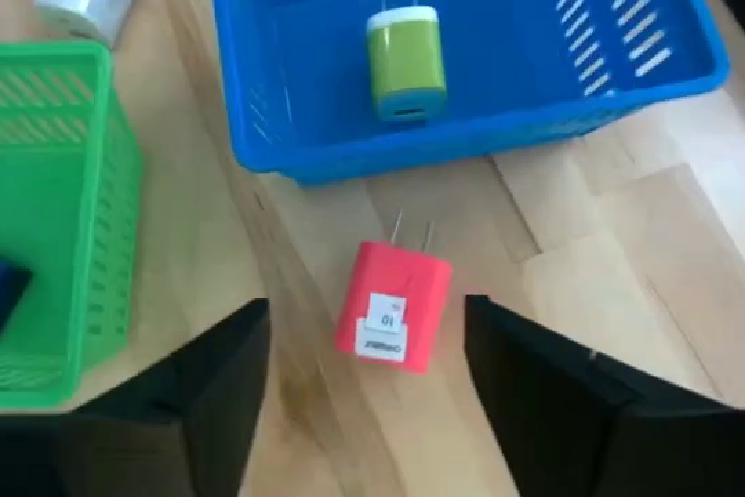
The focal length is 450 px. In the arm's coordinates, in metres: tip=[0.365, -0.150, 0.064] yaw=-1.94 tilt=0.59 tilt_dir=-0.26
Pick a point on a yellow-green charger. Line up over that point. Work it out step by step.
Yellow-green charger: pixel (404, 62)
Spot straight below the gripper: (375, 328)
Gap right in the image ≈ 0.012 m
Gap up in the image ≈ 0.098 m
Image right, in the arm's axes = (cos(yaw), sin(yaw)) = (cos(-1.94), sin(-1.94)) = (-0.361, -0.933)
Image up, in the arm's axes = (-sin(yaw), cos(yaw)) = (0.933, -0.361)
Move = gap right * image right + gap up * image up = 0.012 * (-0.361, -0.933) + 0.098 * (0.933, -0.361) = (0.087, -0.047) m
New position = tip + move = (0.365, -0.150) + (0.087, -0.047) = (0.452, -0.197) m
Distance to move = sqrt(0.087^2 + (-0.047)^2) = 0.099 m
Lined up already (within 0.02 m)? 0.099 >= 0.02, so no
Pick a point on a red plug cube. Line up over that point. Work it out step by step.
Red plug cube: pixel (395, 307)
Spot straight below the gripper: (375, 328)
Gap right in the image ≈ 0.007 m
Gap up in the image ≈ 0.008 m
Image right, in the arm's axes = (cos(yaw), sin(yaw)) = (cos(-1.94), sin(-1.94)) = (-0.361, -0.933)
Image up, in the arm's axes = (-sin(yaw), cos(yaw)) = (0.933, -0.361)
Move = gap right * image right + gap up * image up = 0.007 * (-0.361, -0.933) + 0.008 * (0.933, -0.361) = (0.005, -0.009) m
New position = tip + move = (0.365, -0.150) + (0.005, -0.009) = (0.370, -0.159) m
Distance to move = sqrt(0.005^2 + (-0.009)^2) = 0.010 m
Lined up already (within 0.02 m)? 0.010 < 0.02, so yes
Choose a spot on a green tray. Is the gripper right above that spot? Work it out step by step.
Green tray: pixel (20, 220)
Spot straight below the gripper: (375, 328)
Gap right in the image ≈ -0.152 m
Gap up in the image ≈ 0.046 m
Image right, in the arm's axes = (cos(yaw), sin(yaw)) = (cos(-1.94), sin(-1.94)) = (-0.361, -0.933)
Image up, in the arm's axes = (-sin(yaw), cos(yaw)) = (0.933, -0.361)
Move = gap right * image right + gap up * image up = -0.152 * (-0.361, -0.933) + 0.046 * (0.933, -0.361) = (0.098, 0.125) m
New position = tip + move = (0.365, -0.150) + (0.098, 0.125) = (0.463, -0.025) m
Distance to move = sqrt(0.098^2 + 0.125^2) = 0.159 m
Lined up (within 0.02 m)? 0.159 >= 0.02, so no
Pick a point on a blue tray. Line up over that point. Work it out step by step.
Blue tray: pixel (475, 95)
Spot straight below the gripper: (375, 328)
Gap right in the image ≈ 0.046 m
Gap up in the image ≈ 0.103 m
Image right, in the arm's axes = (cos(yaw), sin(yaw)) = (cos(-1.94), sin(-1.94)) = (-0.361, -0.933)
Image up, in the arm's axes = (-sin(yaw), cos(yaw)) = (0.933, -0.361)
Move = gap right * image right + gap up * image up = 0.046 * (-0.361, -0.933) + 0.103 * (0.933, -0.361) = (0.079, -0.080) m
New position = tip + move = (0.365, -0.150) + (0.079, -0.080) = (0.444, -0.230) m
Distance to move = sqrt(0.079^2 + (-0.080)^2) = 0.112 m
Lined up already (within 0.02 m)? 0.112 >= 0.02, so no
